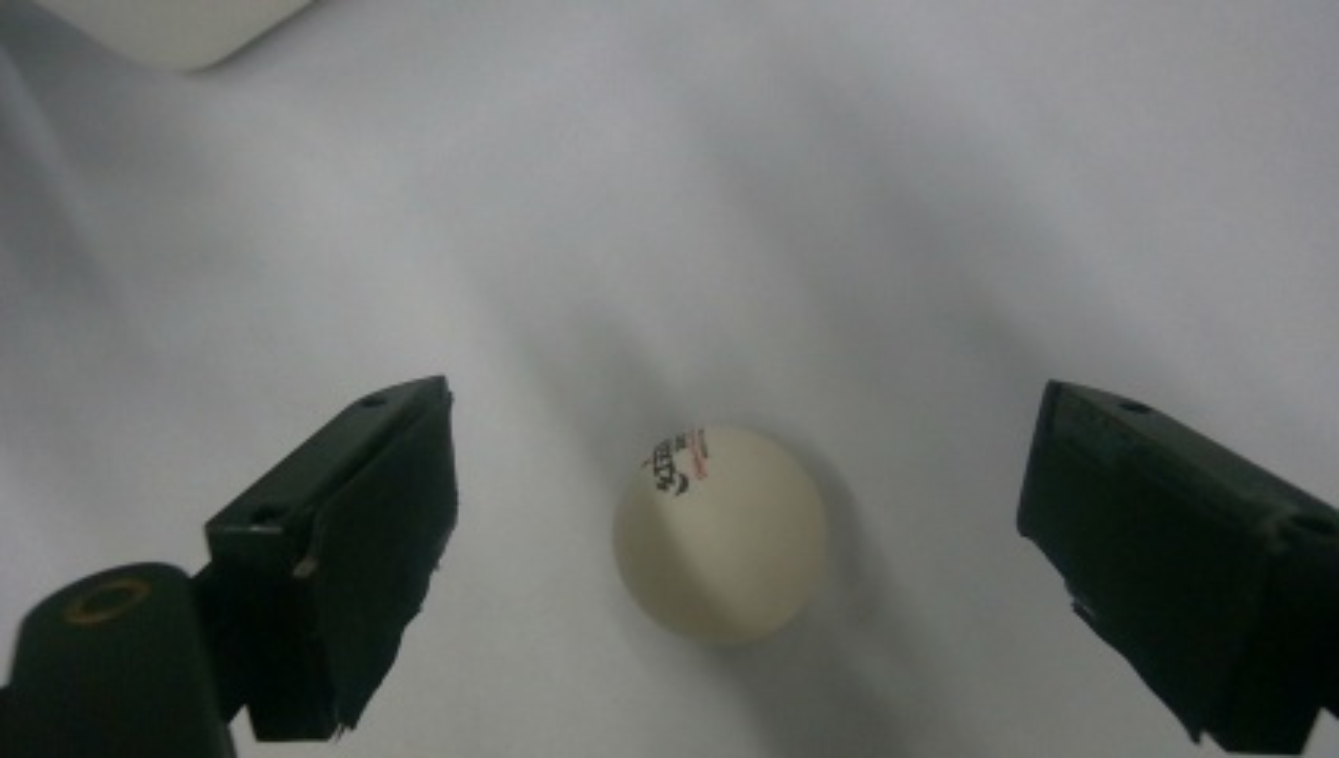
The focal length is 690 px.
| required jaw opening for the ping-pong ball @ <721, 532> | 3.9 centimetres. |
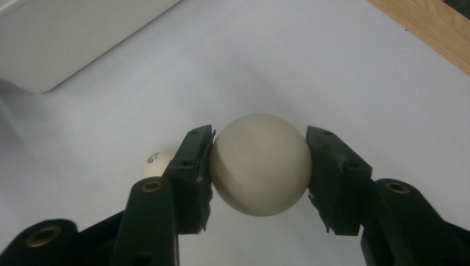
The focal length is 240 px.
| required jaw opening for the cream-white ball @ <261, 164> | 3.7 centimetres. |
